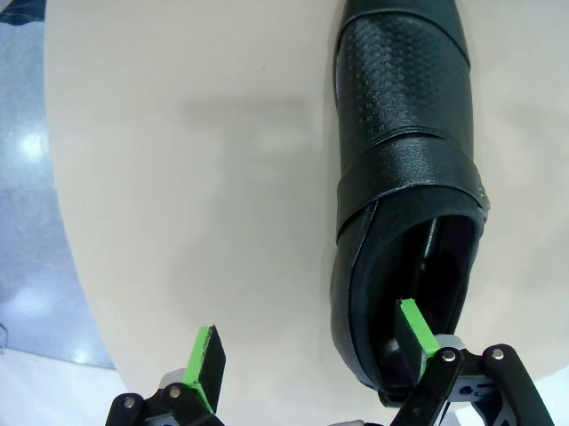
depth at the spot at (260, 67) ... 7.3 inches
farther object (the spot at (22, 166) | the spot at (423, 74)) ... the spot at (22, 166)
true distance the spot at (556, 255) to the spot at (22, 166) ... 67.1 inches
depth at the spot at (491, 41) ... 7.0 inches
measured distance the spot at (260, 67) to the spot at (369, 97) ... 3.2 inches
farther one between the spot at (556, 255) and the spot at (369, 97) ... the spot at (556, 255)
